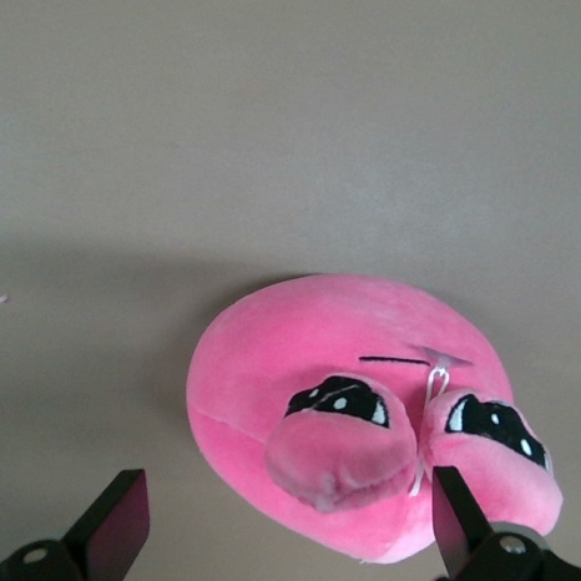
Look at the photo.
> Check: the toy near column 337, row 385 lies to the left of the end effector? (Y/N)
N
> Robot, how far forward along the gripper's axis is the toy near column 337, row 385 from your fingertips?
Around 1.1 inches to go.
